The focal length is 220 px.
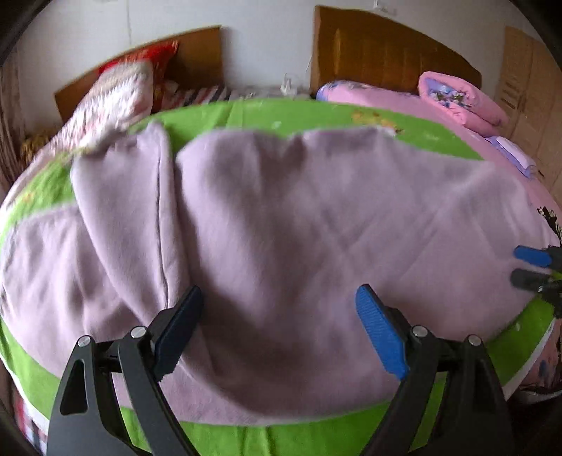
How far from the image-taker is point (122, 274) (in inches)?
4.67

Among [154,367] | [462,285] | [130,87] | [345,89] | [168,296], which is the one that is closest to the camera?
[154,367]

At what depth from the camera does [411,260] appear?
157mm

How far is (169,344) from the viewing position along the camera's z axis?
71mm

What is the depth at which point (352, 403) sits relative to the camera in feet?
0.306

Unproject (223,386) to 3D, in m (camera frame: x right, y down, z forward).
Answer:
(-0.031, 0.084, 0.094)

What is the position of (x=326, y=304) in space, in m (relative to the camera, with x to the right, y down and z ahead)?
(0.030, 0.047, 0.133)

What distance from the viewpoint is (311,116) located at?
1.119 feet

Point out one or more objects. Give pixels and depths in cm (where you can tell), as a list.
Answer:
- pink bedspread (404,102): 93.2 cm
- rolled pink quilt (457,98)
- green sheet (267,112): 34.4 cm
- floral quilt (112,102)

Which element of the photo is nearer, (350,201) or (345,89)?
(350,201)

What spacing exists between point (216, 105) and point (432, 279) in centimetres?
45.6

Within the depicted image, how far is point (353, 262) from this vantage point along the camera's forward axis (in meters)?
0.153

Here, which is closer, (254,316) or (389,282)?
(254,316)

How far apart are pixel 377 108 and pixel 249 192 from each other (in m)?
0.453

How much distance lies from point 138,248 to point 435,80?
1733 mm

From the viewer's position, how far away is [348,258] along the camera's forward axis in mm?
154

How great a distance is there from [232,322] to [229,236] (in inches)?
2.21

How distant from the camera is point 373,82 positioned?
1.119 metres
